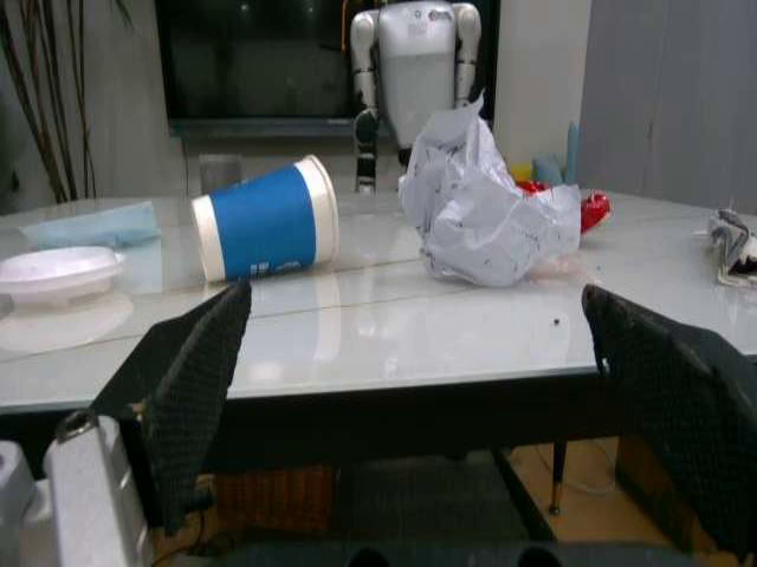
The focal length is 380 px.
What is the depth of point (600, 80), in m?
1.616
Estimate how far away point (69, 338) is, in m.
0.248
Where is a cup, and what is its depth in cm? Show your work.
Position in the image: (266, 219)
Edges: (198, 230), (336, 206)
Apparent span = √((336 − 198)² + (230 − 206)²) = 140 px
Physical span ≈ 11.9 cm
Distance = focal length × physical span ÷ apparent span = 380 × 11.9 ÷ 140 = 32.3 cm
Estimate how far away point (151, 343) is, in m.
0.086
